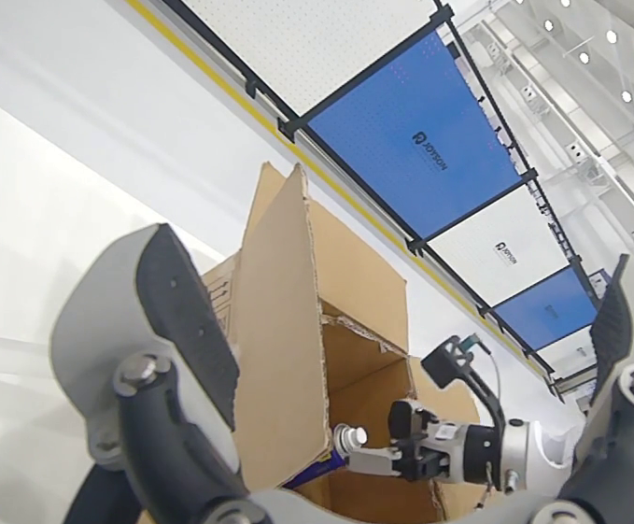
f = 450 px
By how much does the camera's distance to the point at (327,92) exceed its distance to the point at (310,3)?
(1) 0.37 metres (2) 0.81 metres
(1) 0.37 metres
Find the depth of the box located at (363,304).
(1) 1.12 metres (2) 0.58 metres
(2) 0.58 metres
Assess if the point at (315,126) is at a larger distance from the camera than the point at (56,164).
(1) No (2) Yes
(2) Yes
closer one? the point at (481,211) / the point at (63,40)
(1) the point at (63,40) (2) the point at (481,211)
(1) the point at (63,40)
